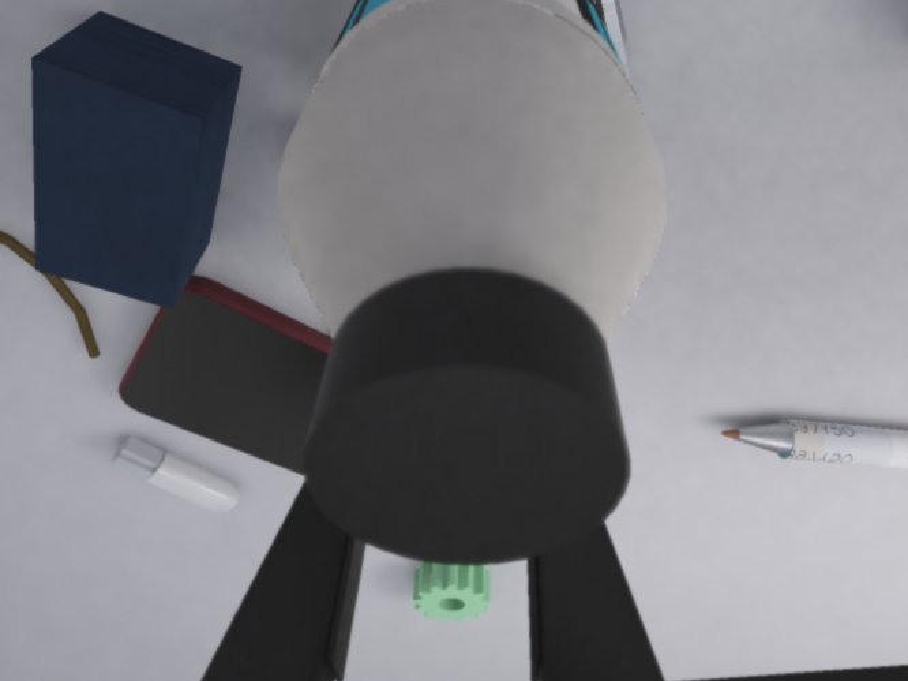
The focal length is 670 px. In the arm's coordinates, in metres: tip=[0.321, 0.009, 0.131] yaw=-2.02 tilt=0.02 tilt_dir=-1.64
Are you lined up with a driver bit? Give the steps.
Driver bit: at (611, 8)
Going straight down, the gripper lands at: (462, 199)
Error right in the picture ≈ 0.038 m
Error up in the picture ≈ 0.044 m
Picture right, in the arm's axes = (cos(yaw), sin(yaw)) = (cos(-2.02), sin(-2.02)) = (-0.434, -0.901)
Picture up, in the arm's axes = (-sin(yaw), cos(yaw)) = (0.901, -0.434)
Move = error right × picture right + error up × picture up = 0.038 × (-0.434, -0.901) + 0.044 × (0.901, -0.434) = (0.023, -0.053) m
Goal = tip + move = (0.321, 0.009) + (0.023, -0.053) = (0.344, -0.044) m
Distance to move = √(0.023² + (-0.053)²) = 0.058 m
Lined up (within 0.02 m)? 0.058 ≥ 0.02, so no
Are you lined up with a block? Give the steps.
Block: at (127, 157)
Going straight down, the gripper lands at: (462, 199)
Error right in the picture ≈ -0.076 m
Error up in the picture ≈ 0.022 m
Picture right, in the arm's axes = (cos(yaw), sin(yaw)) = (cos(-2.02), sin(-2.02)) = (-0.434, -0.901)
Picture up, in the arm's axes = (-sin(yaw), cos(yaw)) = (0.901, -0.434)
Move = error right × picture right + error up × picture up = -0.076 × (-0.434, -0.901) + 0.022 × (0.901, -0.434) = (0.053, 0.059) m
Goal = tip + move = (0.321, 0.009) + (0.053, 0.059) = (0.374, 0.068) m
Distance to move = √(0.053² + 0.059²) = 0.079 m
Lined up (within 0.02 m)? 0.079 ≥ 0.02, so no
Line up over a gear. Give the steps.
Gear: at (451, 591)
Going straight down, the gripper lands at: (462, 199)
Error right in the picture ≈ -0.016 m
Error up in the picture ≈ -0.218 m
Picture right, in the arm's axes = (cos(yaw), sin(yaw)) = (cos(-2.02), sin(-2.02)) = (-0.434, -0.901)
Picture up, in the arm's axes = (-sin(yaw), cos(yaw)) = (0.901, -0.434)
Move = error right × picture right + error up × picture up = -0.016 × (-0.434, -0.901) + (-0.218) × (0.901, -0.434) = (-0.189, 0.109) m
Goal = tip + move = (0.321, 0.009) + (-0.189, 0.109) = (0.132, 0.118) m
Distance to move = √((-0.189)² + 0.109²) = 0.218 m
Lined up before moving (within 0.02 m)? 0.218 ≥ 0.02, so no
